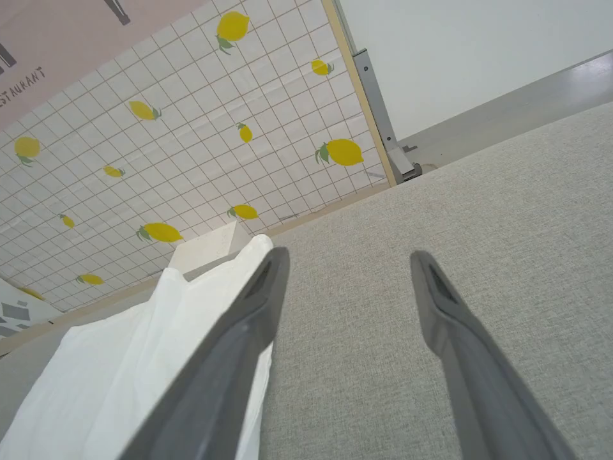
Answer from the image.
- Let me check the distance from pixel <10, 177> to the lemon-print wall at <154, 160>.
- ~38.7 centimetres
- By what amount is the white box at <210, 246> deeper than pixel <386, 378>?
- Just about 73.0 centimetres.
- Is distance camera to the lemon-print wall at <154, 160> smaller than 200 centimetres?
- yes
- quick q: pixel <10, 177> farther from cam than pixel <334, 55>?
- yes
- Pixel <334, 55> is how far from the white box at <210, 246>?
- Best guess: 59.5 centimetres.
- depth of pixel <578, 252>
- Maybe 19.7 centimetres.
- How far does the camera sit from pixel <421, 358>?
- Somewhere near 19.4 centimetres.
